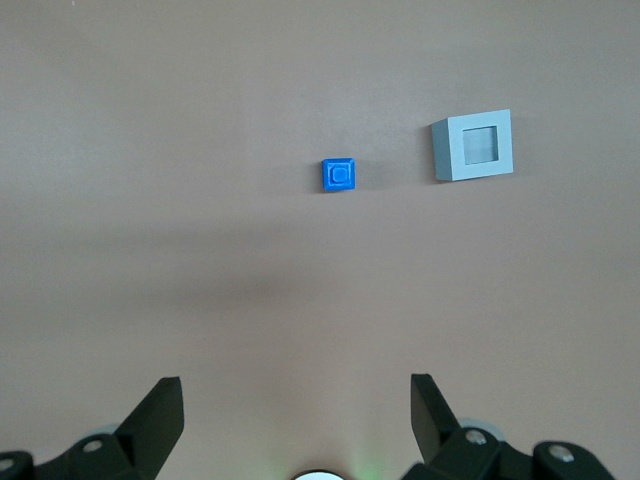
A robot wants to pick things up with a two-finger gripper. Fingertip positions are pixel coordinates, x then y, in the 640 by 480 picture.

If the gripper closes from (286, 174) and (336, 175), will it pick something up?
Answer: No

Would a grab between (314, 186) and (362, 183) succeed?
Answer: Yes

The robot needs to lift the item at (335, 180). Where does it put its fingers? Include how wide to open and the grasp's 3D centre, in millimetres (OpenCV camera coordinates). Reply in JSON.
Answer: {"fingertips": [[316, 174], [359, 173]], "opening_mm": 66, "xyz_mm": [21, -102, 589]}

